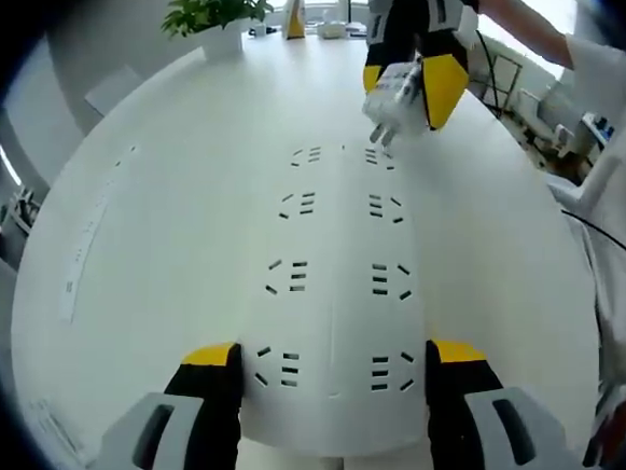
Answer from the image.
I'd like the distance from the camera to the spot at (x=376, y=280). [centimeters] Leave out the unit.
10.1
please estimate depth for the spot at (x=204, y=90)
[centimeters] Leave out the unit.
34.9
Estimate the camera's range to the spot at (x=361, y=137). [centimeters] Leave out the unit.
20.9
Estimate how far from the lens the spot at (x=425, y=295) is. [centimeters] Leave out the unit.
12.7
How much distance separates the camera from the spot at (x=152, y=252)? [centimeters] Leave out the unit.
16.0
